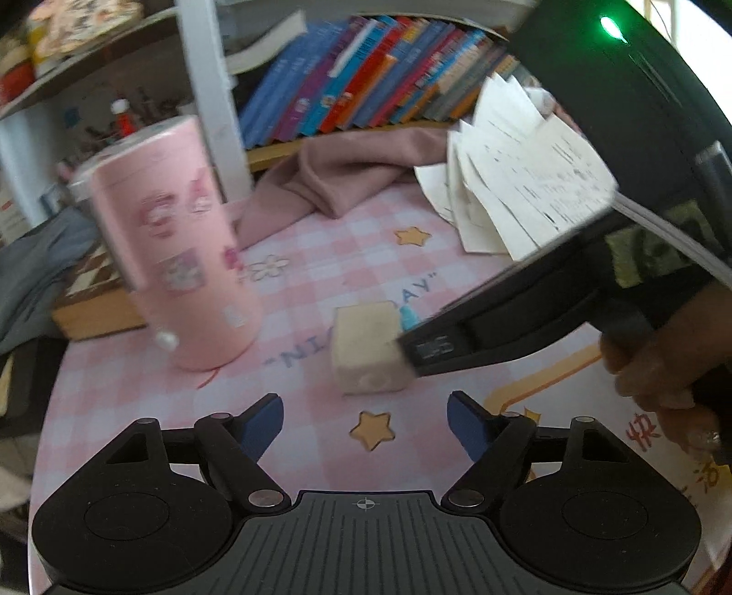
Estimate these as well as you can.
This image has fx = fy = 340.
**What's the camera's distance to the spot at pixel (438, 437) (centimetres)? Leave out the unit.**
18.6

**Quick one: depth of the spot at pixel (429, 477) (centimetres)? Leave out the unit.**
16.9

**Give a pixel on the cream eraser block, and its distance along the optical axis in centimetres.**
(366, 348), 20.1cm

